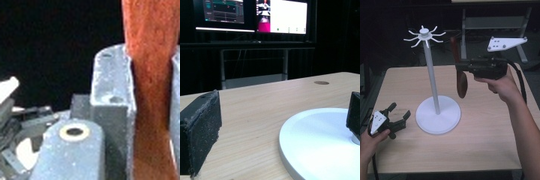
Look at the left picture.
Prompt: what depth is the point at (170, 50) at
Response: 9 centimetres

Prompt: depth from camera for the point at (105, 32)
Response: 121 centimetres

Prompt: What's the extra depth of the point at (177, 140) beyond the point at (84, 140)?
Response: 2 centimetres

Prompt: How far is it from the point at (177, 140) over to the point at (32, 70)?
Response: 117 centimetres

Prompt: please estimate depth for the point at (79, 55)
Response: 124 centimetres

Prompt: Let me know the depth of the point at (0, 45).
Response: 116 centimetres

Prompt: Is the point at (32, 70) less than 50 centimetres out from the lens?
Response: No

